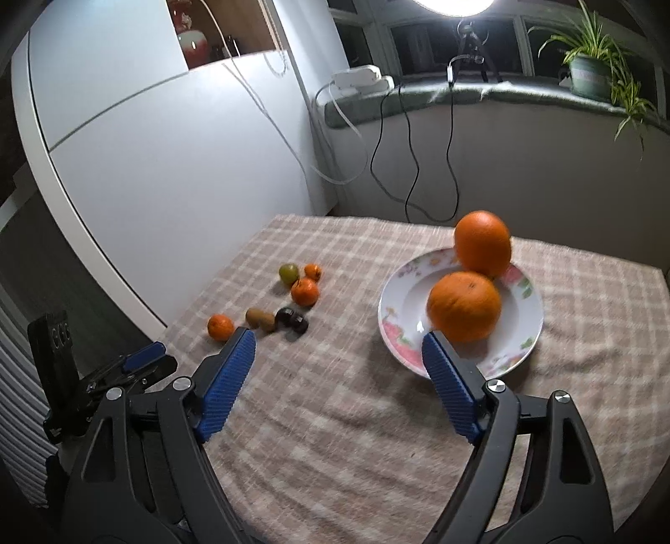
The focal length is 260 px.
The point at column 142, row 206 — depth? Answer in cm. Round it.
I'd estimate 35cm.
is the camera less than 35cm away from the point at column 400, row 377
yes
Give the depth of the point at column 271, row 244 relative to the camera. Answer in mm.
The depth is 500mm.
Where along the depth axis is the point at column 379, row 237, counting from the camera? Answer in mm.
It's roughly 418mm from the lens.
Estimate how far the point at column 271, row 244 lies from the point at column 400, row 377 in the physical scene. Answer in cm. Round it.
About 36cm, straight-line.
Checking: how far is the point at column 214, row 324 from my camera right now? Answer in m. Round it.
Maybe 0.32m.
